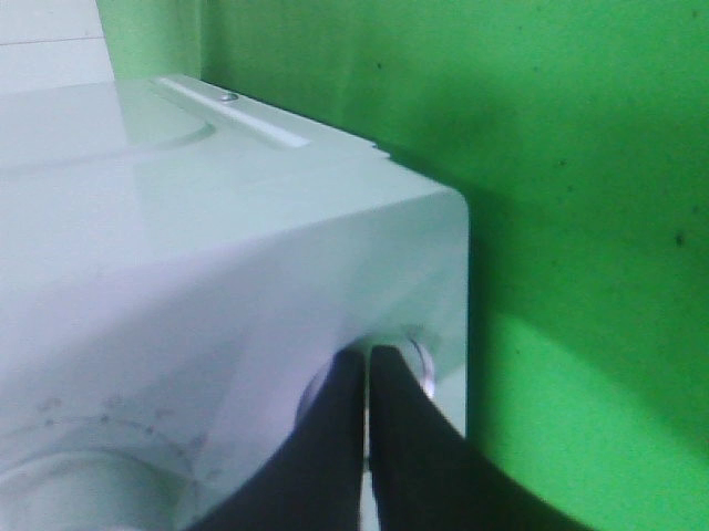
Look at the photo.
Of the point at (389,236) and the point at (96,401), the more distant from the viewpoint is the point at (389,236).
The camera sees the point at (630,254) at a depth of 4.2 in.
Seen from the camera, the point at (605,180) lies at a depth of 4.2 in.
The point at (672,293) appears at a camera distance of 3.9 in.
The z-distance from the camera to the point at (180,278) is 3.7 in.
The distance of the point at (71,227) from the point at (605,180) is about 4.0 in.
The estimated distance from the point at (389,236) to the point at (180,278) is 1.7 in.
The image puts the point at (71,227) at a depth of 4.1 in.
